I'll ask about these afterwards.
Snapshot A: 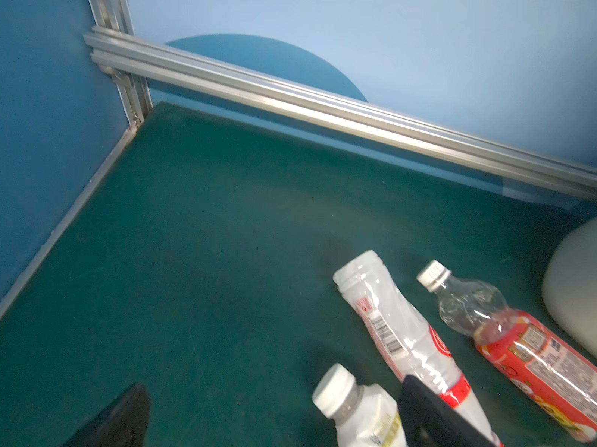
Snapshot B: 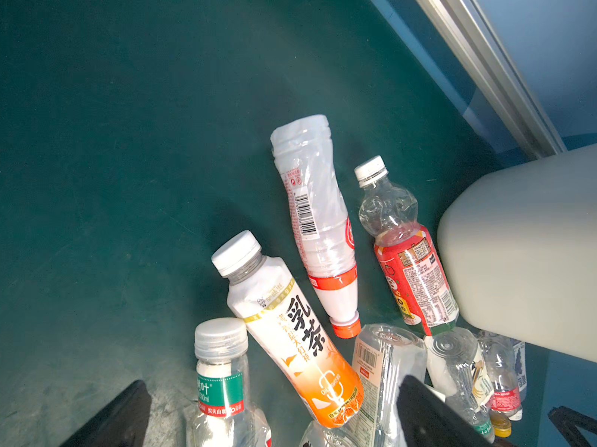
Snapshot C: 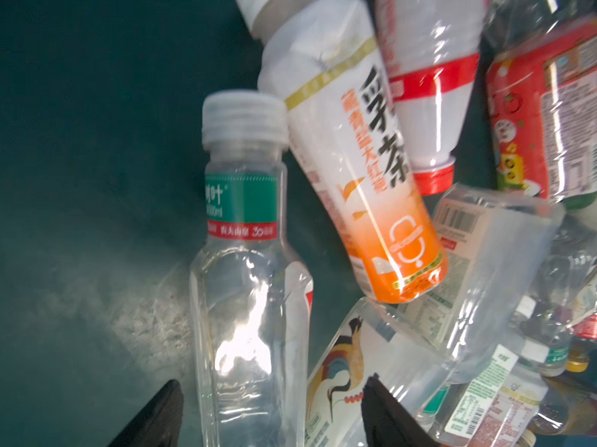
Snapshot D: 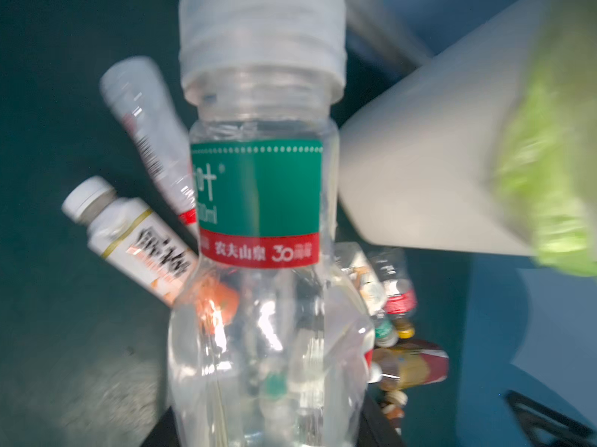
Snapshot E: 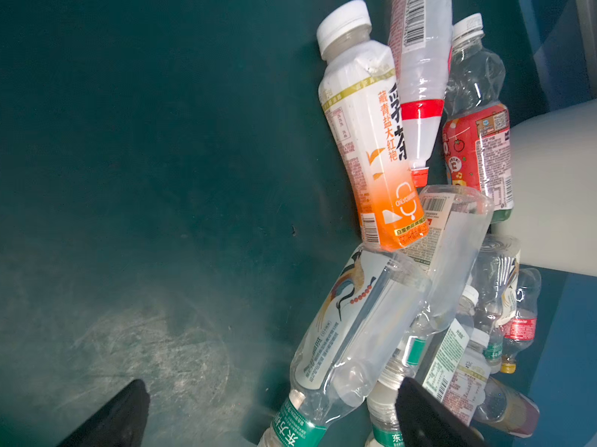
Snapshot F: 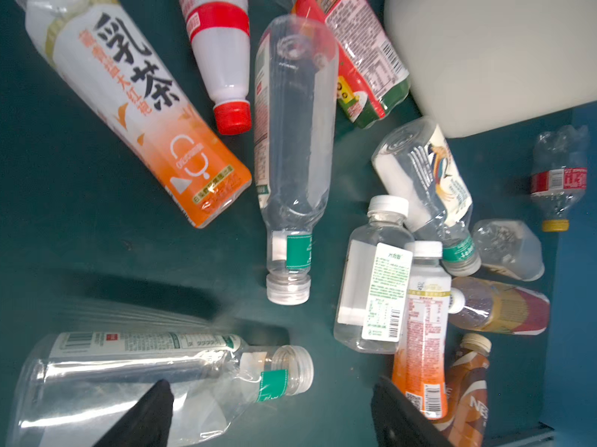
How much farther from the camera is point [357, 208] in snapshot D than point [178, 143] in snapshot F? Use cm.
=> 24.1
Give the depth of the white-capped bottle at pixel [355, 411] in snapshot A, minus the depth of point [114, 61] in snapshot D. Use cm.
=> -5.9
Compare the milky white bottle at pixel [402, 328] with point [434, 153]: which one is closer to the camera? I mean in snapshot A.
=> milky white bottle at pixel [402, 328]
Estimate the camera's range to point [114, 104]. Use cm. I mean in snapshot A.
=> 34.9
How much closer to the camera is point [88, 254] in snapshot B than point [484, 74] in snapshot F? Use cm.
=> 10.5
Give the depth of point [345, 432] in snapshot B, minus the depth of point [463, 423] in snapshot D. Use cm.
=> -39.8
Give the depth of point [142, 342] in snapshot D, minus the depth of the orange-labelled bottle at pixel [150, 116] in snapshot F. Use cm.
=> 10.1
